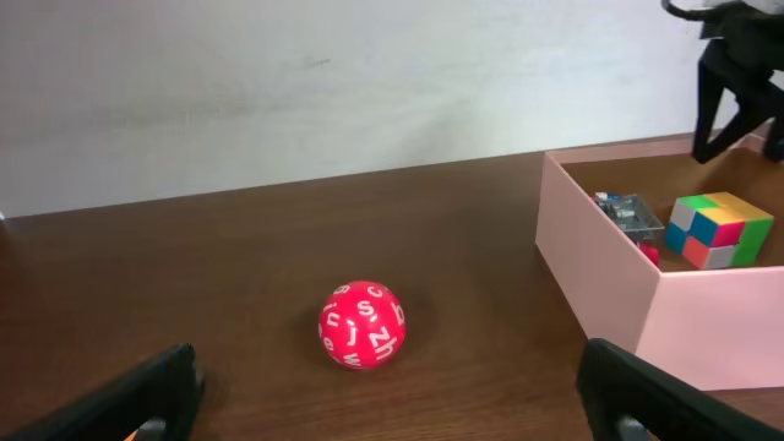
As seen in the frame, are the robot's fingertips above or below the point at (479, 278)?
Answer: Below
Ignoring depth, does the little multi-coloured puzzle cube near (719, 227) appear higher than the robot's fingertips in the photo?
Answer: Yes
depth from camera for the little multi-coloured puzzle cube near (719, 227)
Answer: Approximately 0.339 meters
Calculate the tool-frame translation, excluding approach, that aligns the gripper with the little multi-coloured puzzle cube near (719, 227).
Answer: Right by 0.281 meters and down by 0.081 meters
